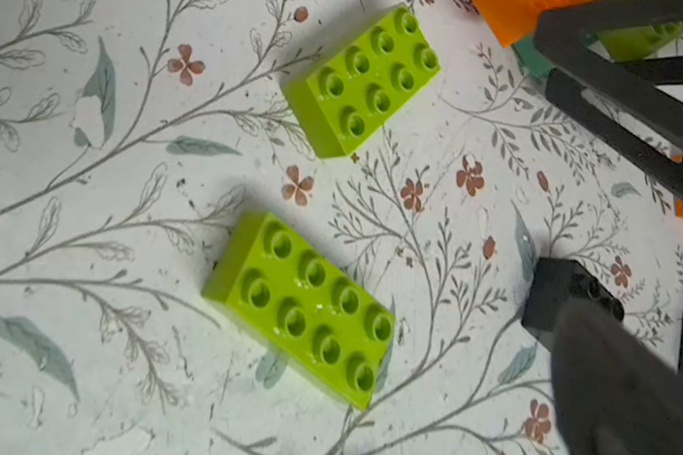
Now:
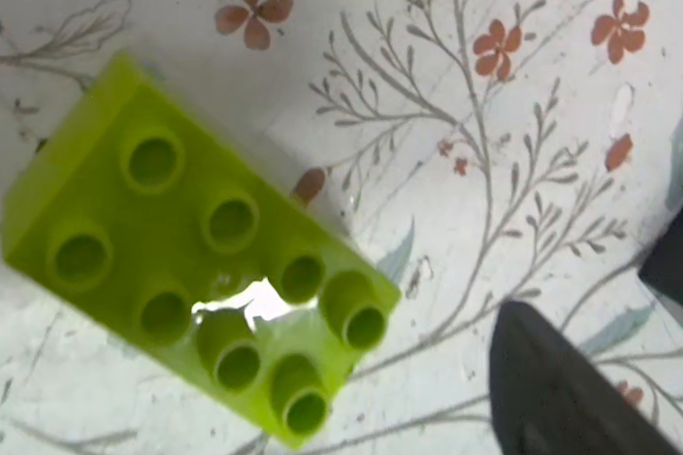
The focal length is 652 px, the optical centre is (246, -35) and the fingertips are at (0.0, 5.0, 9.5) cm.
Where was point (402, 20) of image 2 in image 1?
[364, 183]
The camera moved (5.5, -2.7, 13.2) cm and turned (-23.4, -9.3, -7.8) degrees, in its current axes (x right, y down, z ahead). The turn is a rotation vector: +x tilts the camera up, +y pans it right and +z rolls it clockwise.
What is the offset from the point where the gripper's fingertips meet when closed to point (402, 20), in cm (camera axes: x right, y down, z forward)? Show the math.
In image 1: (364, 183)
Lens distortion: small, but non-square pixels can throw off triangulation
Depth by eye: about 12.7 cm
Right of the camera = (x - centre x) * depth / focal length = (402 - 246) * 12.7 / 652 = 3.0 cm
Down from the camera = (y - centre y) * depth / focal length = (20 - (-35)) * 12.7 / 652 = 1.1 cm
Offset = (right, down, depth) - fingertips = (3.0, 1.1, 12.7) - (0.0, 5.0, 9.5) = (3.0, -3.9, 3.2) cm
Between the fingers? no
